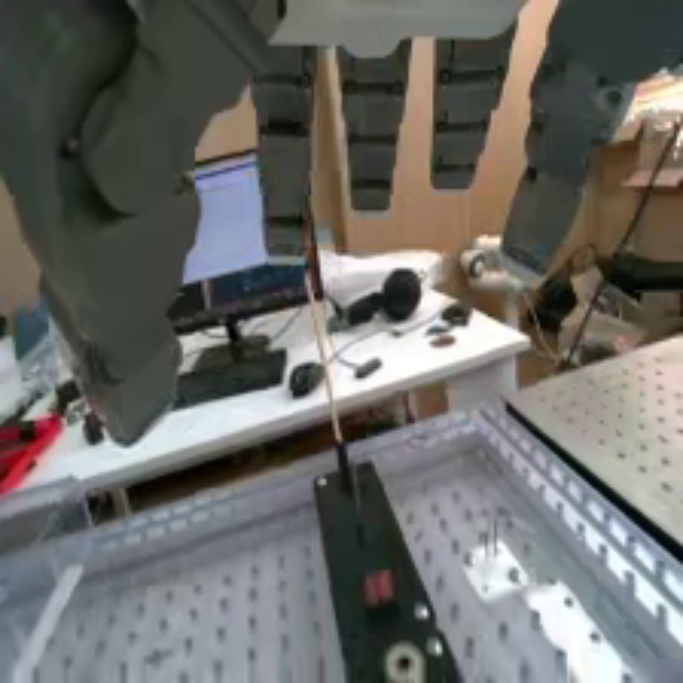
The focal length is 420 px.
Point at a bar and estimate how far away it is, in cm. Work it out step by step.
Location: (355, 568)
Edges: (330, 593), (409, 560)
Apparent size = √((409 − 330)² + (593 − 560)²) = 86 px
Actual size ≈ 6.5 cm
Depth = focal length × actual size ÷ apparent size = 420 × 6.5 ÷ 86 = 31.7 cm
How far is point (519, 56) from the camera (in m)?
2.808
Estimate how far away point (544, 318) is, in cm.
310.3
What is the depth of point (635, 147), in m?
2.668
